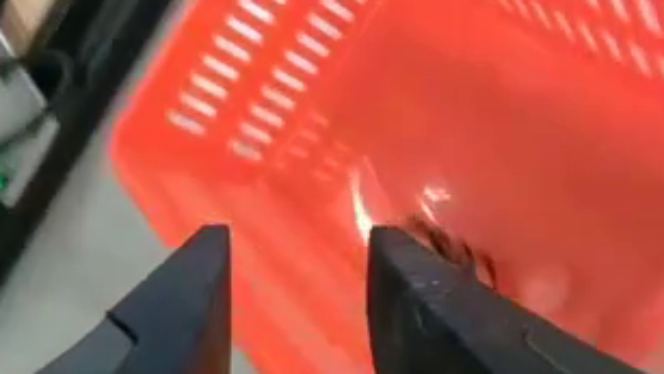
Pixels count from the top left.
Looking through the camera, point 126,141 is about 22cm away.
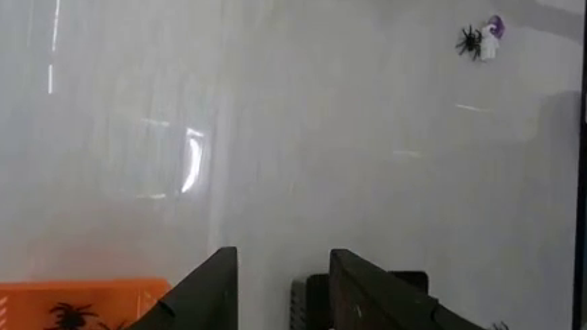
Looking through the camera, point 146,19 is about 33cm away.
